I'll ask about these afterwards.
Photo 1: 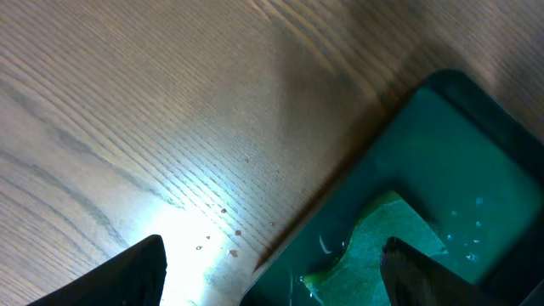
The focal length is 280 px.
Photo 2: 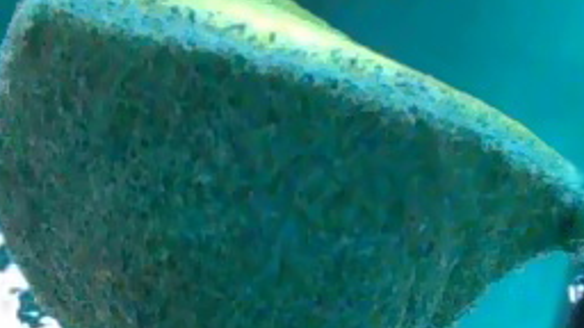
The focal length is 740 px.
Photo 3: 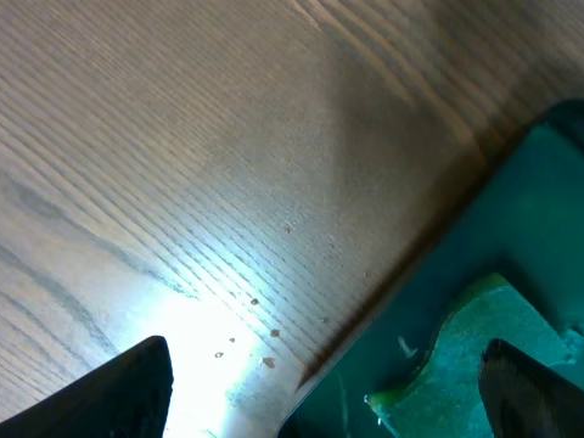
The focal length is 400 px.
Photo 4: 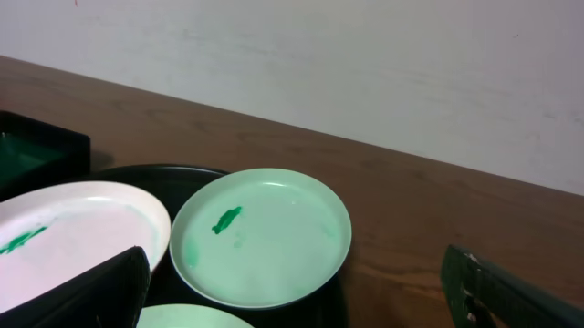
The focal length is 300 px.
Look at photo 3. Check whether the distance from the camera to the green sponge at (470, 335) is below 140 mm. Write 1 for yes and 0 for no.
0
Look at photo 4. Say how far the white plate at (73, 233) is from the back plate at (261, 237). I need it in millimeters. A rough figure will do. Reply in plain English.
~193 mm
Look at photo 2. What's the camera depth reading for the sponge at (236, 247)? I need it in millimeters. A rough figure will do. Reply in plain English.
Approximately 69 mm.
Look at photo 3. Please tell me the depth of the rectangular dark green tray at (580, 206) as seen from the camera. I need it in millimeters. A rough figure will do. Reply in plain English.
Roughly 240 mm from the viewpoint.
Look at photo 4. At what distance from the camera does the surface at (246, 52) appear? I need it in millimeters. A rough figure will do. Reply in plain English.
Maybe 577 mm.
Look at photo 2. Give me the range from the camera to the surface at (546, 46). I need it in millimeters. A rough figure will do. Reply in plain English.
About 185 mm from the camera.
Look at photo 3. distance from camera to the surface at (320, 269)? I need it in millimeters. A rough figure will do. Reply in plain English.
Depth: 256 mm.
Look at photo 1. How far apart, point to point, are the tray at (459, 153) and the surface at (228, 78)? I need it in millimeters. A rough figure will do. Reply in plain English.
That's roughly 226 mm.
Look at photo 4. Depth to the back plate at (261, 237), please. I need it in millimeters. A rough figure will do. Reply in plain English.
About 325 mm.
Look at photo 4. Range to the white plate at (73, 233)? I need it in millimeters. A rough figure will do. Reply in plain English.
Depth: 302 mm.
